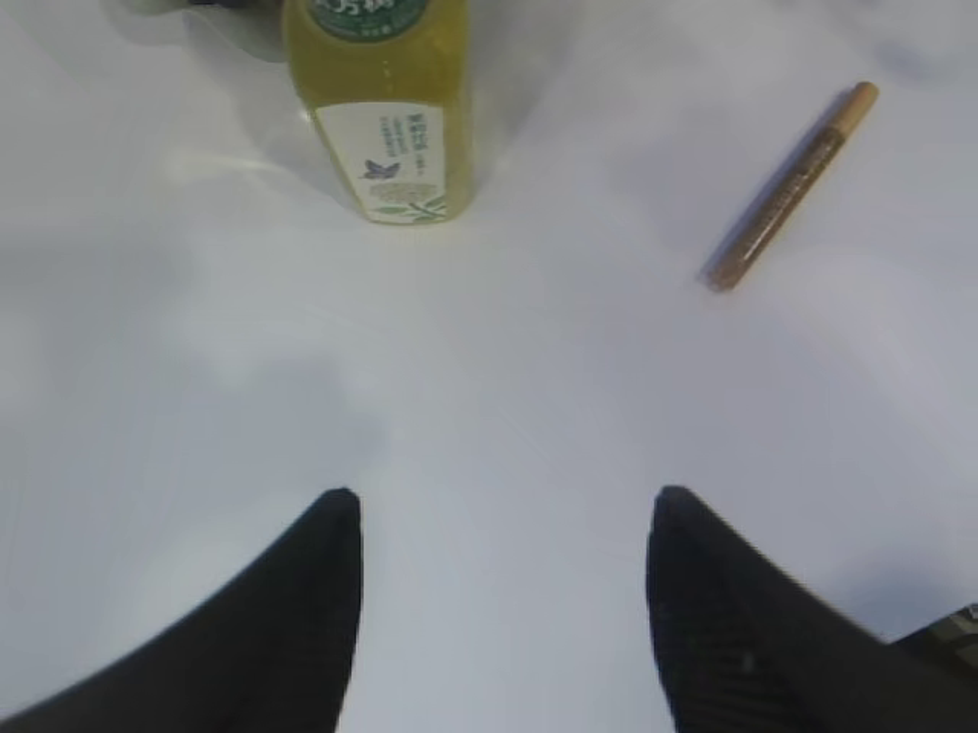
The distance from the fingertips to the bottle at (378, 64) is 17.0 centimetres.
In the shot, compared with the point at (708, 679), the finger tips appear higher.
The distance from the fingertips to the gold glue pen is 30.4 centimetres.
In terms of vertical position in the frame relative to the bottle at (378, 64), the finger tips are further down.
